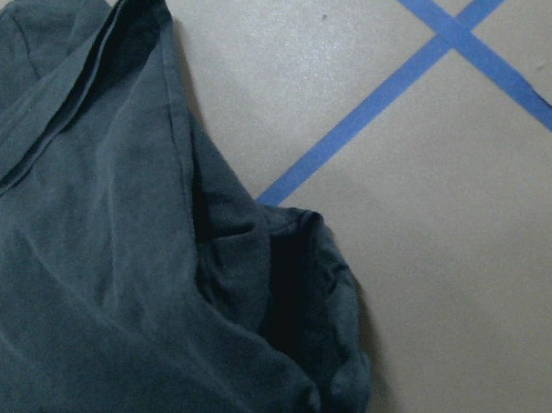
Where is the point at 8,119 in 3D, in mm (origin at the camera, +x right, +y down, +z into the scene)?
(-150, -49, 237)

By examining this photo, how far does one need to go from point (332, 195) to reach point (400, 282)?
0.049 meters

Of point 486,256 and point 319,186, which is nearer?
point 486,256

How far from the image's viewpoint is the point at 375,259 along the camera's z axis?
0.606 feet

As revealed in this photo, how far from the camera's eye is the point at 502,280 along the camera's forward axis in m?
0.168

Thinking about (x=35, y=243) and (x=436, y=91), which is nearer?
(x=436, y=91)

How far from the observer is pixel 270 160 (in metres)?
0.207

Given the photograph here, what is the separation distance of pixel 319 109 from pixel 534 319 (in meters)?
0.128

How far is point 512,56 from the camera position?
0.180 m

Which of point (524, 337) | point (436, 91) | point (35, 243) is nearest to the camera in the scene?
point (524, 337)

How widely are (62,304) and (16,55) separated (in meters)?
0.156

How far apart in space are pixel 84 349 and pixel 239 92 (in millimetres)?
147

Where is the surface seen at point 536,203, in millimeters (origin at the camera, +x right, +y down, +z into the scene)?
(105, -1, 169)

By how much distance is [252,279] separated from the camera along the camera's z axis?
7.08 inches

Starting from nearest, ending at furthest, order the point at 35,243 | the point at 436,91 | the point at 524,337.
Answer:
the point at 524,337, the point at 436,91, the point at 35,243

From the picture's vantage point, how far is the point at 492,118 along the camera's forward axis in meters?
0.179

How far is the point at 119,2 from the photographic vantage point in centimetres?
22.3

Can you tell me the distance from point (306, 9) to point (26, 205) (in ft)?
0.588

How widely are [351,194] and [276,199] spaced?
36 millimetres

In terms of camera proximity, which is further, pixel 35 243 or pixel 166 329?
pixel 35 243

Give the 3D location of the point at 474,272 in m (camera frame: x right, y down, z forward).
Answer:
(0.081, 0.027, 0.172)

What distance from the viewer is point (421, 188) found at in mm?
183

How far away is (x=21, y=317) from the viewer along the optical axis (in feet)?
0.706
